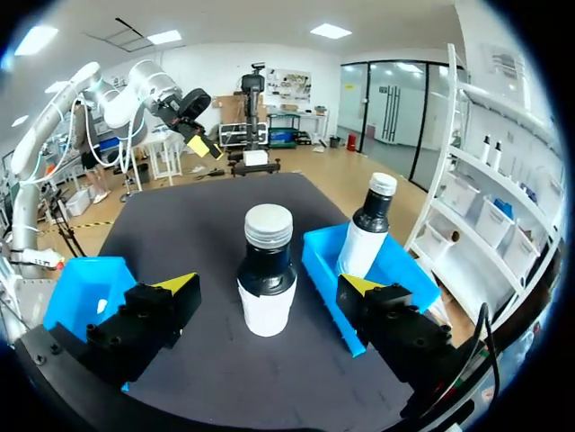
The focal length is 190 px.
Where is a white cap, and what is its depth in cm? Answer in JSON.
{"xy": [268, 229], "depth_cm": 14.5}
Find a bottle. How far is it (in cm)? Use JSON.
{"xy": [368, 229], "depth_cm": 25.0}
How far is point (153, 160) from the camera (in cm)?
230.8
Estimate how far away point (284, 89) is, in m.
3.738
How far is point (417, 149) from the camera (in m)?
2.516
